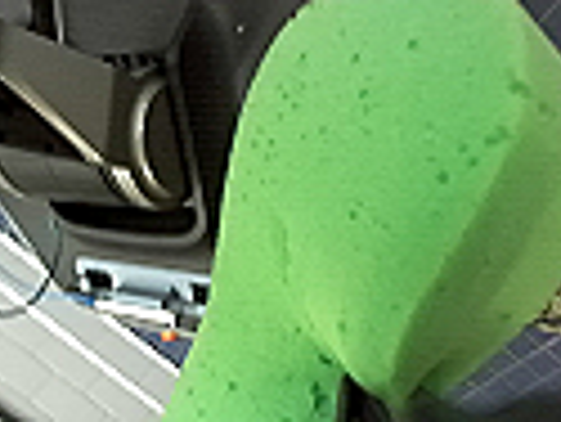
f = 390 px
The distance between the lens and the point at <527, 352> is 714 millimetres.
The distance between the lens and the point at <92, 271> is 514 millimetres.
The distance between the lens and the point at <109, 244> is 481 millimetres.
The distance between the lens and the point at <199, 294> is 463 millimetres.
The distance between the lens and the point at <78, 374> is 1074 millimetres.
